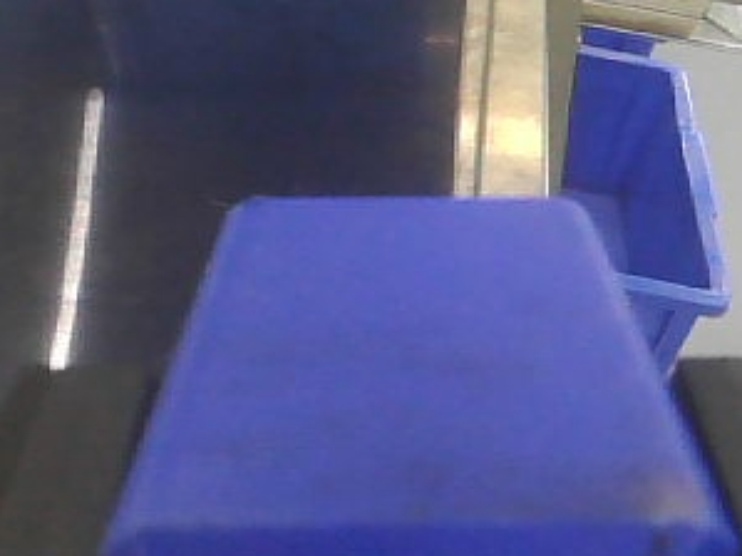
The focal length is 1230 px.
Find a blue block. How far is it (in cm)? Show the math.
Pixel: (423, 517)
Opposite edges: (132, 472), (703, 472)
Apparent size = 703 − 132 = 571 px
Physical size ≈ 3.7 cm
Depth = focal length × physical size ÷ apparent size = 1230 × 3.7 ÷ 571 = 8.0 cm
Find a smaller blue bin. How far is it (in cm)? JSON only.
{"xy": [639, 170], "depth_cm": 118.2}
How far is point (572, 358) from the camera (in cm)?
9.2
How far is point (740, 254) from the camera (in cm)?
155.4
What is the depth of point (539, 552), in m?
0.074
